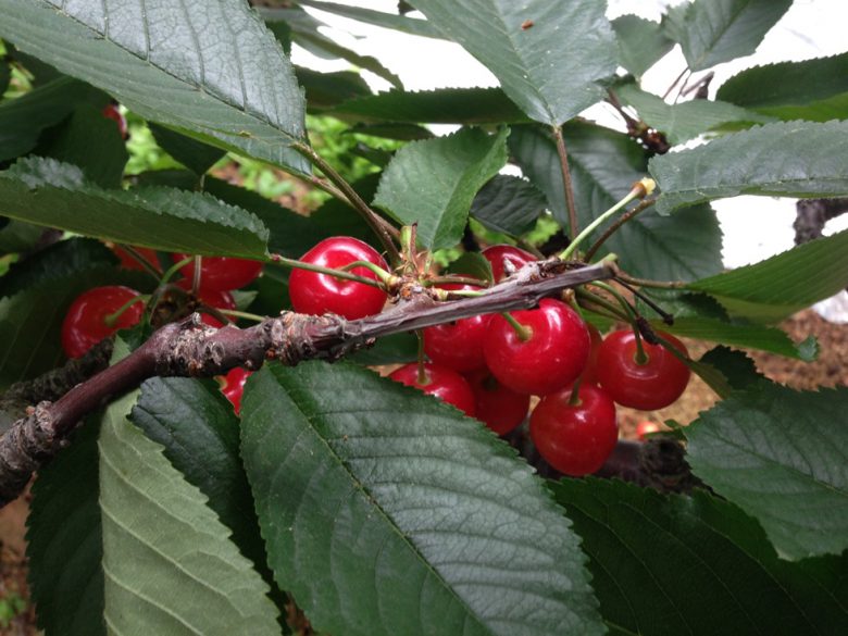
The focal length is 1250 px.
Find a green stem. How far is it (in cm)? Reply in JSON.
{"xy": [356, 202], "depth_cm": 26.2}
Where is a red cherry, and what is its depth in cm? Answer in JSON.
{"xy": [539, 350], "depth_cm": 25.8}
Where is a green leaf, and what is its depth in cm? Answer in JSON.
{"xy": [167, 547], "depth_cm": 22.6}
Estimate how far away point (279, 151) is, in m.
0.26
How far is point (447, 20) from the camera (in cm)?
28.8
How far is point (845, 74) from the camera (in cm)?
33.8
